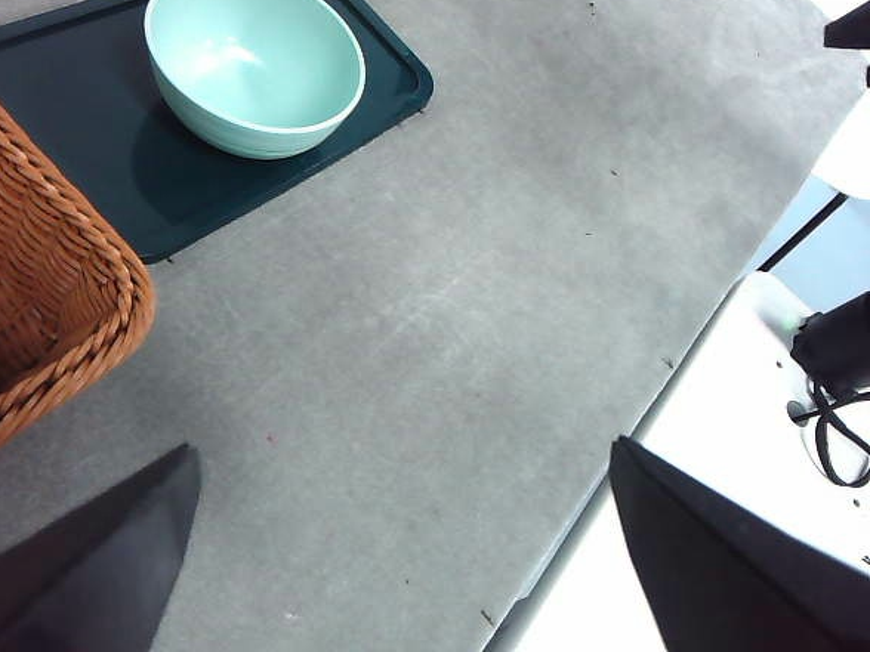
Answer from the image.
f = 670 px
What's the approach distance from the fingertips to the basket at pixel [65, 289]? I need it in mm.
176 millimeters
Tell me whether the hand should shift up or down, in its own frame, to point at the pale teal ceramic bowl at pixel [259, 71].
Up
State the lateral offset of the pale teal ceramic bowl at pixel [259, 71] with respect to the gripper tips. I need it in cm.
9.6 centimeters to the left
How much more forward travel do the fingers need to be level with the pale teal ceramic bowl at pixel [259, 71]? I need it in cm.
34.9 centimeters
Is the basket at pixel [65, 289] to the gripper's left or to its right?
Left
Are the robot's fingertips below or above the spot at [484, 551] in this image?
Above
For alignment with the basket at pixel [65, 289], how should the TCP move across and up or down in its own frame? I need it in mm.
152 millimeters to the left and 30 millimeters down
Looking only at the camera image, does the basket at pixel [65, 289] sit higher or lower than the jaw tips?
Higher
